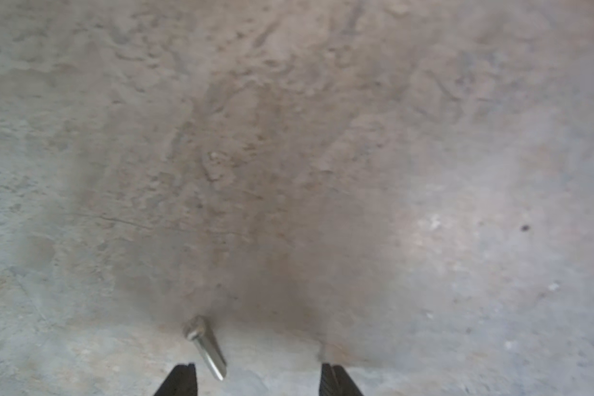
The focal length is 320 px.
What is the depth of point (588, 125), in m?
0.066
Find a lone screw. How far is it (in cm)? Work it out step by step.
Location: (208, 348)
Edges: (190, 319), (227, 370)
Span in pixels = sqrt((227 - 190)^2 + (370 - 319)^2) = 63 px
Real span: about 2.1 cm
Distance = focal length * real span / span in pixels = 320 * 2.1 / 63 = 10.7 cm
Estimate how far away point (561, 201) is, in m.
0.072
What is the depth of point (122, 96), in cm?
8.2
